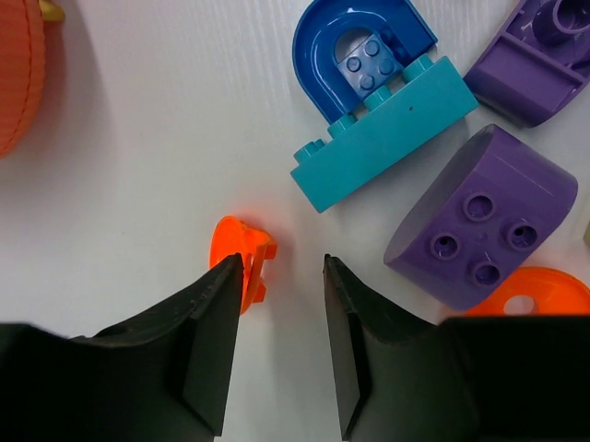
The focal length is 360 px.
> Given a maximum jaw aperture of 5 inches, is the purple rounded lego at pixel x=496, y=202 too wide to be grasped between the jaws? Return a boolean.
false
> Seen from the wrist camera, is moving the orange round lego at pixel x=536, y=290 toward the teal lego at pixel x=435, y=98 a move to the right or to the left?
left
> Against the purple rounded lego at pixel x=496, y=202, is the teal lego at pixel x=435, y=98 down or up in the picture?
up
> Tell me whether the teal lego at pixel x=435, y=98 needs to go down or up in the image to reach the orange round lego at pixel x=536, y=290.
down
